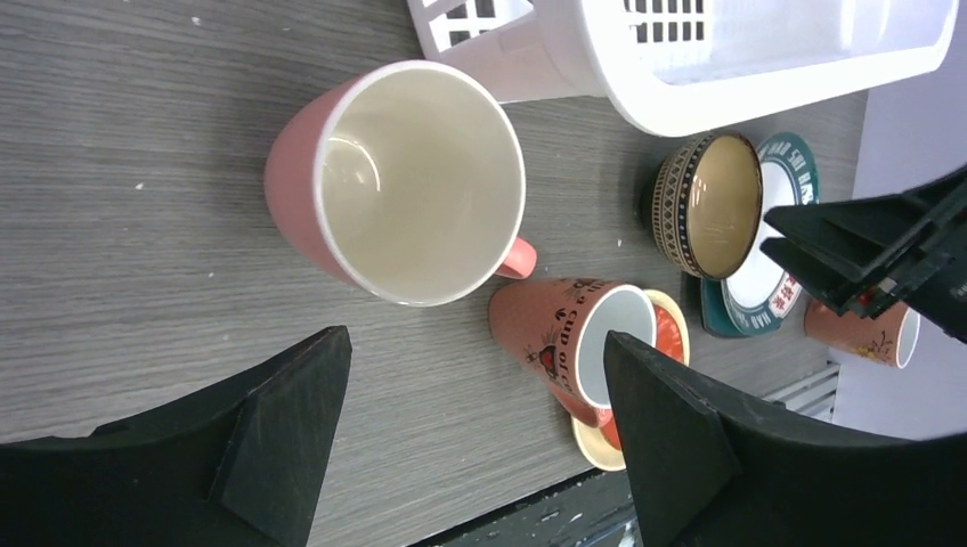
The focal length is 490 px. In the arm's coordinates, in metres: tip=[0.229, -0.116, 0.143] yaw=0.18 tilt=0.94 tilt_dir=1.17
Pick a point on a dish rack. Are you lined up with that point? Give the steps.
Dish rack: at (518, 46)
Going straight down, the gripper lands at: (323, 284)
Error right in the image ~ 0.045 m
Error up in the image ~ 0.101 m
Image right, in the arm's axes = (cos(yaw), sin(yaw)) = (cos(0.18), sin(0.18)) = (0.984, 0.179)
Image up, in the arm's axes = (-sin(yaw), cos(yaw)) = (-0.179, 0.984)
Move = error right * image right + error up * image up = 0.045 * (0.984, 0.179) + 0.101 * (-0.179, 0.984) = (0.026, 0.107) m
New position = tip + move = (0.229, -0.116) + (0.026, 0.107) = (0.255, -0.009) m
Length of the move = sqrt(0.026**2 + 0.107**2) = 0.110 m
Lined up (within 0.02 m)? 0.110 >= 0.02, so no
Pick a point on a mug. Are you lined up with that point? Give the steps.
Mug: at (393, 168)
Going straight down, the gripper lands at: (323, 284)
Error right in the image ~ 0.030 m
Error up in the image ~ 0.059 m
Image right, in the arm's axes = (cos(yaw), sin(yaw)) = (cos(0.18), sin(0.18)) = (0.984, 0.179)
Image up, in the arm's axes = (-sin(yaw), cos(yaw)) = (-0.179, 0.984)
Move = error right * image right + error up * image up = 0.030 * (0.984, 0.179) + 0.059 * (-0.179, 0.984) = (0.019, 0.063) m
New position = tip + move = (0.229, -0.116) + (0.019, 0.063) = (0.248, -0.053) m
Length of the move = sqrt(0.019**2 + 0.063**2) = 0.066 m
Lined up (within 0.02 m)? 0.066 >= 0.02, so no
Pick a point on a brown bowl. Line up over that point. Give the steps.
Brown bowl: at (706, 199)
Going straight down, the gripper lands at: (323, 284)
Error right in the image ~ 0.301 m
Error up in the image ~ 0.047 m
Image right, in the arm's axes = (cos(yaw), sin(yaw)) = (cos(0.18), sin(0.18)) = (0.984, 0.179)
Image up, in the arm's axes = (-sin(yaw), cos(yaw)) = (-0.179, 0.984)
Move = error right * image right + error up * image up = 0.301 * (0.984, 0.179) + 0.047 * (-0.179, 0.984) = (0.288, 0.100) m
New position = tip + move = (0.229, -0.116) + (0.288, 0.100) = (0.517, -0.016) m
Length of the move = sqrt(0.288**2 + 0.100**2) = 0.305 m
Lined up before moving (within 0.02 m)? 0.305 >= 0.02, so no
